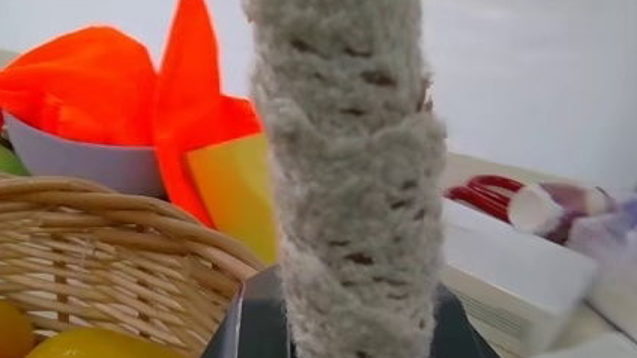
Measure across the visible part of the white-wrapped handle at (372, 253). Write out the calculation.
Physical size ≈ 1.6 cm
Opposite edges: (279, 262), (440, 248)
Size in pixels = √((440 - 279)² + (262 - 248)²) = 162 px
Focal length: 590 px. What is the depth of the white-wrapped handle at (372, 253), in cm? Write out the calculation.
Distance from the camera = focal length · physical size / size in pixels = 590 · 1.6 / 162 = 5.8 cm
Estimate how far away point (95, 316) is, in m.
0.22
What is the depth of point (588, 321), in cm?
34.8
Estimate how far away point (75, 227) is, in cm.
20.5
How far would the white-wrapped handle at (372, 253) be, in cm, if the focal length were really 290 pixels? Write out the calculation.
Distance from the camera = focal length · physical size / size in pixels = 290 · 1.6 / 162 = 2.9 cm
